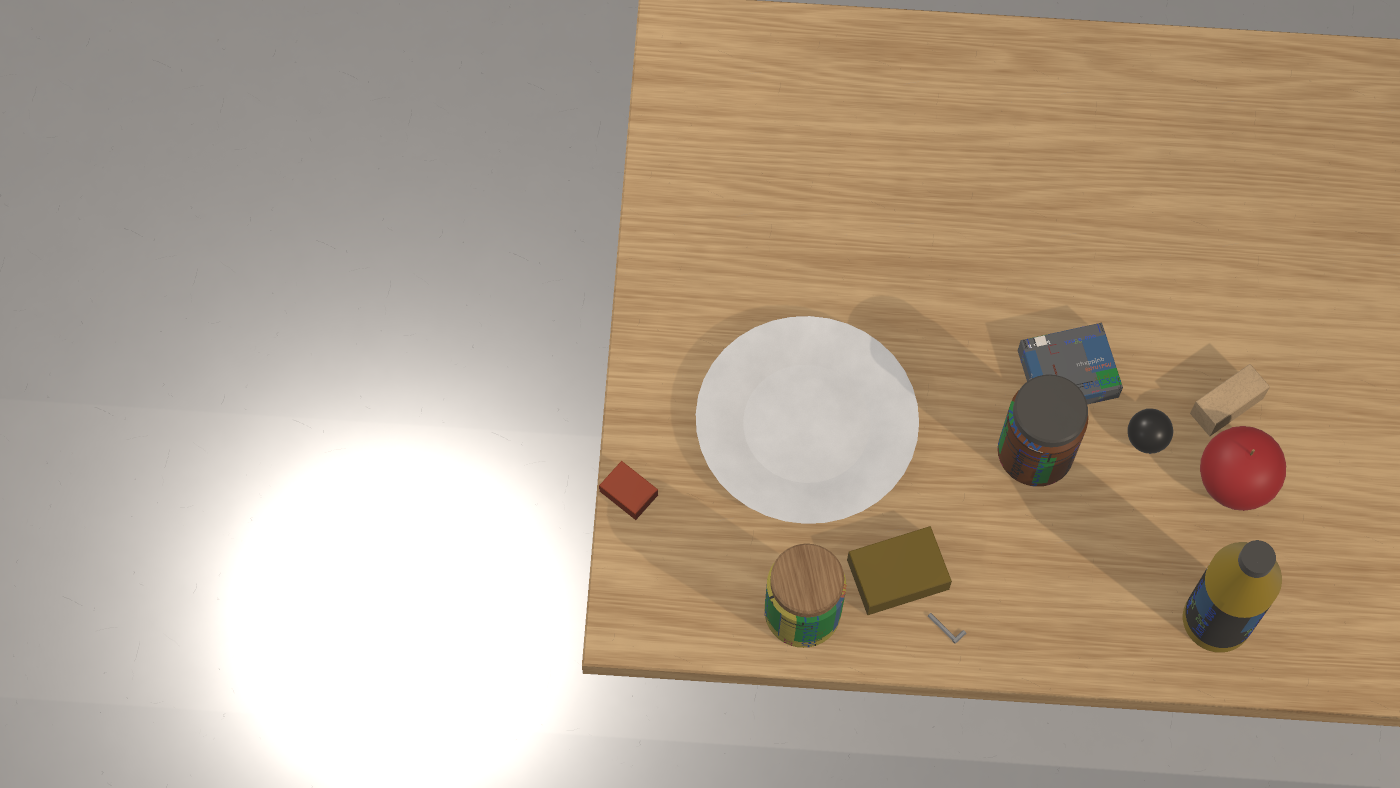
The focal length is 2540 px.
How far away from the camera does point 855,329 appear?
2.440m

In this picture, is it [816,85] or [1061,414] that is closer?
[1061,414]

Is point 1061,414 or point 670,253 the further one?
point 670,253

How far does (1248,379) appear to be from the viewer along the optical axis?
240.7 centimetres

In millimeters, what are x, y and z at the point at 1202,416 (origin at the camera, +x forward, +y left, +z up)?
(2405, -476, -21)

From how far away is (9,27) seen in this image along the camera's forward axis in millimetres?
3461

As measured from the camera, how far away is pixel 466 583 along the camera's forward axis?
316.4 cm

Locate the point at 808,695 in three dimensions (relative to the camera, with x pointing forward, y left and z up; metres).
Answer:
(3.113, -0.133, -0.370)

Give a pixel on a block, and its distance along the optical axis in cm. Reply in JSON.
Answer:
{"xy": [628, 490], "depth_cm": 237.5}

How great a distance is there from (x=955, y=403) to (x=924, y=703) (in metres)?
0.775

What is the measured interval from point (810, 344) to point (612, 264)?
3.041ft

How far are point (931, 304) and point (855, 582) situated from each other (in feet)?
0.971

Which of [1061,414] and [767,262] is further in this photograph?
[767,262]

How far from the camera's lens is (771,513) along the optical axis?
2.368 m

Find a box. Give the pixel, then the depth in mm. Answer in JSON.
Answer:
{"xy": [1229, 400], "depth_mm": 2399}

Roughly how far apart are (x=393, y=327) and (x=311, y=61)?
0.415m

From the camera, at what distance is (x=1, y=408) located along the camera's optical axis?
324.9 cm

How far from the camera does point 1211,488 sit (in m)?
2.354

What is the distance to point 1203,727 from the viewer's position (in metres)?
3.101
